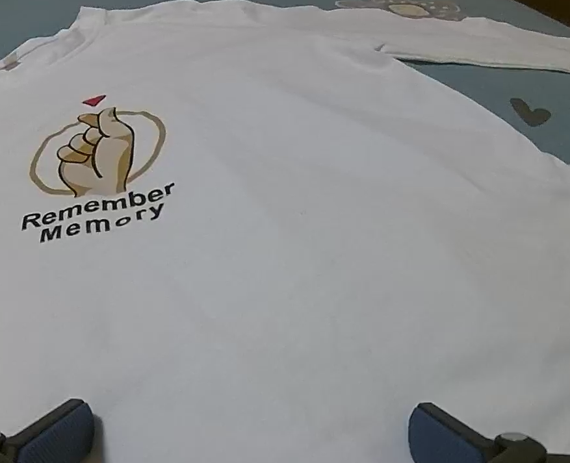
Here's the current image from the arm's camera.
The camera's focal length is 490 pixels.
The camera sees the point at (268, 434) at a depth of 13.8 centimetres.
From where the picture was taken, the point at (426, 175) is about 24.6 centimetres away.
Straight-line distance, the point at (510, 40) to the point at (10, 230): 49.7 centimetres.
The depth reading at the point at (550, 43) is 47.8 centimetres.
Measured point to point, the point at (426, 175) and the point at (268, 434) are 16.2 centimetres apart.
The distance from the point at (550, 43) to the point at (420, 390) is 50.6 centimetres.
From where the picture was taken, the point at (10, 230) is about 19.9 centimetres away.
